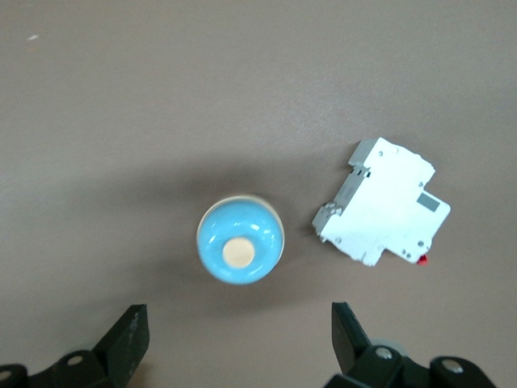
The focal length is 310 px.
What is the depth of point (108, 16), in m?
0.214
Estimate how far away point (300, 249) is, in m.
0.238
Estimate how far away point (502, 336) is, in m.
0.248
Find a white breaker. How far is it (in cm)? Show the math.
Pixel: (381, 210)
Edges: (356, 260), (416, 154)
Apparent span = sqrt((416 - 356)^2 + (260 - 154)^2) = 122 px
Physical span ≈ 7.7 cm
Depth = focal length * physical span / apparent span = 310 * 7.7 / 122 = 19.6 cm
